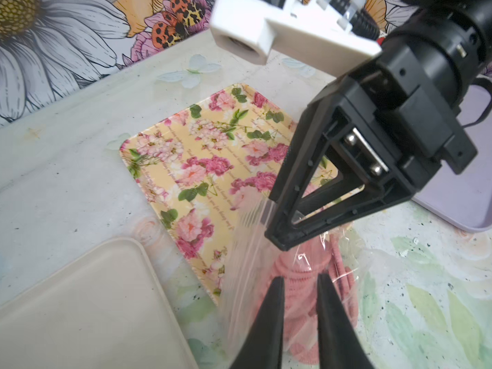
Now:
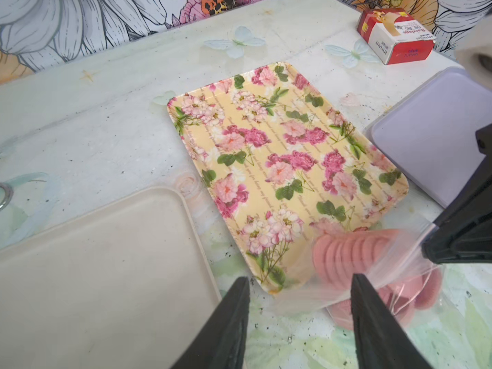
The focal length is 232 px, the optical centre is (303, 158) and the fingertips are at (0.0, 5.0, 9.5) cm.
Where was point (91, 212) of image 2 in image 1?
[41, 282]
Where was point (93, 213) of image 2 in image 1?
[43, 282]
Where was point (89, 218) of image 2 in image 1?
[39, 288]
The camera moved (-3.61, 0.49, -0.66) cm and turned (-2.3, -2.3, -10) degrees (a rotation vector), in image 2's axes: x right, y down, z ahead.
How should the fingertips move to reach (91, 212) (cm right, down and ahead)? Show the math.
In image 1: (41, 282)
Lens distortion: small
With the camera's turn undone = (41, 282) rotated by (2.3, 2.3, 10) degrees = (50, 222)
Shift in x = 50 - 91 = -41 px
Pixels from centre = 50 - 303 = -253 px
Depth = (focal length × move right - pixels from centre × move ahead) / shift = (232 × (-3.61) - (-253) × (-0.66)) / (-41) = (-837.52 - 166.98) / (-41) = -1004.5 / (-41) = 24.5 cm
Right of the camera ≈ -22.5 cm
Down from the camera ≈ 5.4 cm
From the fingertips = (right, down, depth) - fingertips = (-22.5, 5.4, 24.5) - (0.0, 5.0, 9.5) = (-22.5, 0.4, 15.0) cm
If I closed now, would that point be between the fingertips? no
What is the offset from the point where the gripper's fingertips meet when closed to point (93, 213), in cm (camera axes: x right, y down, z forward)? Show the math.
In image 1: (43, 282)
Lens distortion: small
With the camera's turn undone = (43, 282) rotated by (2.3, 2.3, 10) degrees = (52, 222)
Shift in x = 52 - 93 = -41 px
Pixels from centre = 52 - 303 = -251 px
Depth = (focal length × move right - pixels from centre × move ahead) / shift = (232 × (-3.61) - (-251) × (-0.66)) / (-41) = (-837.52 - 165.66) / (-41) = -1003.18 / (-41) = 24.5 cm
Right of the camera ≈ -22.2 cm
Down from the camera ≈ 5.4 cm
From the fingertips = (right, down, depth) - fingertips = (-22.2, 5.4, 24.5) - (0.0, 5.0, 9.5) = (-22.2, 0.4, 15.0) cm
If I closed now, would that point be between the fingertips? no
